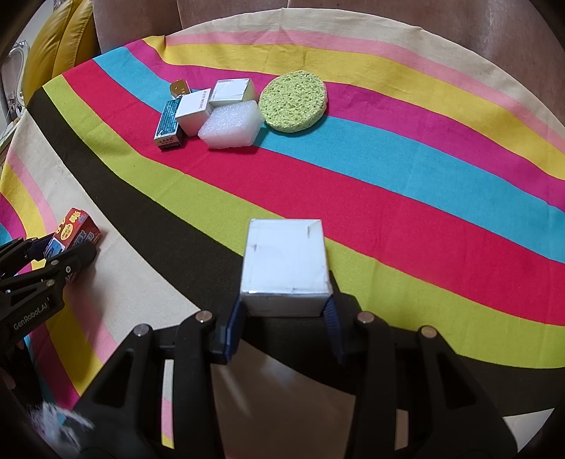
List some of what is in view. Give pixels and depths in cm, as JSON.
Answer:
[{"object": "plain white box", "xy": [284, 265], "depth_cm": 10.4}]

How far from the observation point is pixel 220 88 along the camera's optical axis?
0.693ft

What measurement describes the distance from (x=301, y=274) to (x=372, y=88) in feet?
0.687

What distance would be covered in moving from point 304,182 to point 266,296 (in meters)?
0.115

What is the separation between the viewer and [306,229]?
0.119 meters

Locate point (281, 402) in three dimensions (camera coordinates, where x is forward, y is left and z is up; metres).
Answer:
(0.084, 0.002, -0.097)

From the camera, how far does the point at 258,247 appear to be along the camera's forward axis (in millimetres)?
110

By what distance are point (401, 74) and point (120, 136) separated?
35.8cm

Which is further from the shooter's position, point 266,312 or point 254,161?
point 254,161

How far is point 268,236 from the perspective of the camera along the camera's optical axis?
0.115 metres

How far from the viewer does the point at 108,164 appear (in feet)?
0.691

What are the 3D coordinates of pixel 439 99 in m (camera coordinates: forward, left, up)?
(0.160, -0.165, 0.128)

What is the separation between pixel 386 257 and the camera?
0.457 feet

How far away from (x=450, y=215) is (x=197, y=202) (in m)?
0.220

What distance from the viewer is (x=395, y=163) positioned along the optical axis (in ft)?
0.581

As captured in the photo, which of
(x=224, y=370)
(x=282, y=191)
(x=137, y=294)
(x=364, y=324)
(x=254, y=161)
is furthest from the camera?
(x=254, y=161)

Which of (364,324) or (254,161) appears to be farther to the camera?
(254,161)

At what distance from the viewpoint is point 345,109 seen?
20.7 cm
